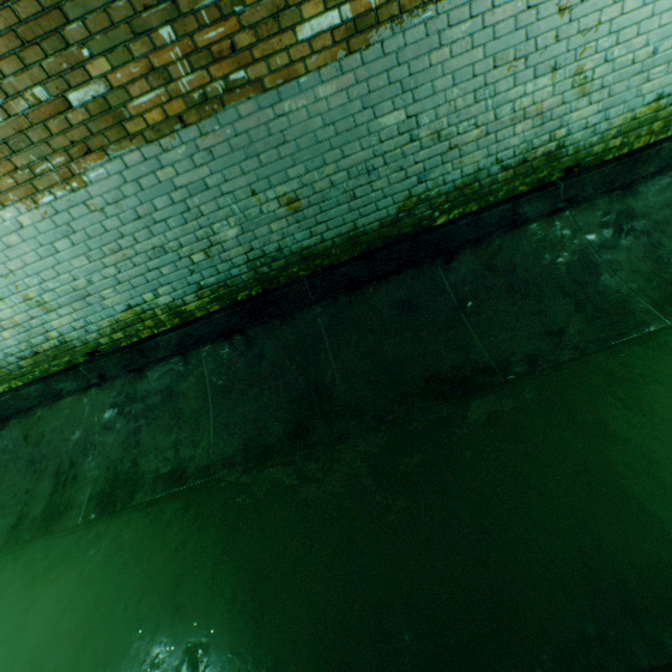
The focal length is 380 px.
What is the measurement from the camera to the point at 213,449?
337 cm

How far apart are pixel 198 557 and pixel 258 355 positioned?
1.74 m

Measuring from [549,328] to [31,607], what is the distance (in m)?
4.72

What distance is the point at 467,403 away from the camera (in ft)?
10.2

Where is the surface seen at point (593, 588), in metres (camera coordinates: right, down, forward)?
(1.38, 1.35, 2.14)

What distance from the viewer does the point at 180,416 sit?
3693 mm

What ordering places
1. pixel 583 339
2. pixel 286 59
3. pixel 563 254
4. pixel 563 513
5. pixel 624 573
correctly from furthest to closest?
pixel 563 254 → pixel 583 339 → pixel 286 59 → pixel 563 513 → pixel 624 573

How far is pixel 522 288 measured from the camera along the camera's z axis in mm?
3456

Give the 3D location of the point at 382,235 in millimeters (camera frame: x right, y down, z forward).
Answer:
(436, -959, 3639)

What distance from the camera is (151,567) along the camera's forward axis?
2.96 meters

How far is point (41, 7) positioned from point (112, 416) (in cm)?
328

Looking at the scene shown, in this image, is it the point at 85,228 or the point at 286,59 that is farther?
the point at 85,228

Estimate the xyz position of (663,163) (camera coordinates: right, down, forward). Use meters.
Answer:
(2.97, -1.57, 3.56)

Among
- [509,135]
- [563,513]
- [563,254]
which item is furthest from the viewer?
[563,254]

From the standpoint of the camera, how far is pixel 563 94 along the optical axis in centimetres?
309

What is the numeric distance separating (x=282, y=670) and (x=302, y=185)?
335 cm

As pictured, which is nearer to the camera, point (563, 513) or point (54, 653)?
point (563, 513)

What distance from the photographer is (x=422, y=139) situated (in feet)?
10.2

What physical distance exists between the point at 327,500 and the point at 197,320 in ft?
7.04

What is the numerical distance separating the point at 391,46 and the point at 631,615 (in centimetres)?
366

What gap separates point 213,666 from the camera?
2.40 meters

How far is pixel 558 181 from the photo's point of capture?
3.55 m

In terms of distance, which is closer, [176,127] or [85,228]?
[176,127]
